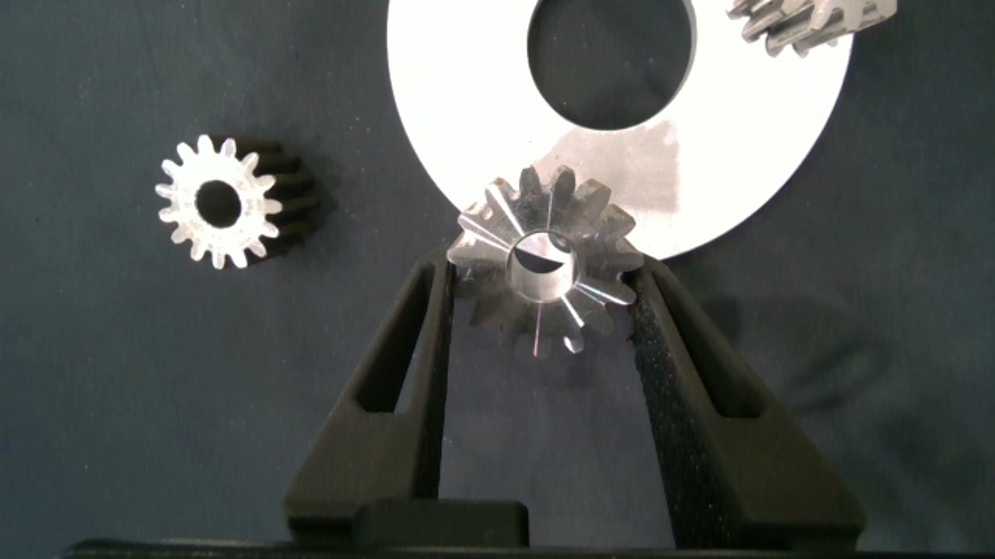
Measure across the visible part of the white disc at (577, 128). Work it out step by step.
Physical size: about 13.3 cm
Edge pixels: (404, 128), (821, 128)
Size in the image = 821 - 404 = 417 px
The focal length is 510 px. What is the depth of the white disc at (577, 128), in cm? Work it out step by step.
Distance = focal length * physical size / size in the image = 510 * 13.3 / 417 = 16.3 cm
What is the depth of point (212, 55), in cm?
17.2
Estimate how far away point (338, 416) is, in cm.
7.6
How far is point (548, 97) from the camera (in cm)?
16.5
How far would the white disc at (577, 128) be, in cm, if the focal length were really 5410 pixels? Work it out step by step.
Distance = focal length * physical size / size in the image = 5410 * 13.3 / 417 = 172.5 cm
